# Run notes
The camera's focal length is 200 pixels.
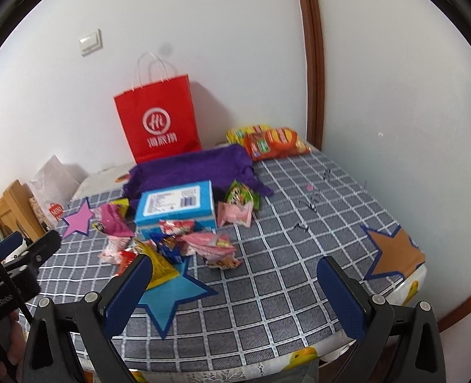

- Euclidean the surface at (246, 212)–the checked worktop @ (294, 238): 105 mm
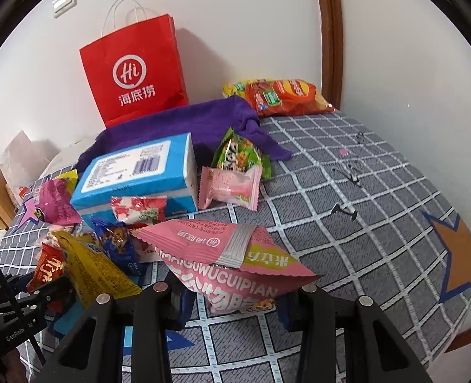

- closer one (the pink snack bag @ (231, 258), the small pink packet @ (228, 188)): the pink snack bag
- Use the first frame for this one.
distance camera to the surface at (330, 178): 474 mm
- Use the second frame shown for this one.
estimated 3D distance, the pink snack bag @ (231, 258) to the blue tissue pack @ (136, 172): 160 mm
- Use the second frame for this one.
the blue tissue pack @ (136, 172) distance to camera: 186 mm
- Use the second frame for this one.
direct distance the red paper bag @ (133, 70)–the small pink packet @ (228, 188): 374 mm
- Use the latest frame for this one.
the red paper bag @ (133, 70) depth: 335 mm
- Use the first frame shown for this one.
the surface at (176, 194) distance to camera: 379 mm
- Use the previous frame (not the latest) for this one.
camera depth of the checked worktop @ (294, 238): 333 mm
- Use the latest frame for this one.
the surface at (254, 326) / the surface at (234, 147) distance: 184 mm
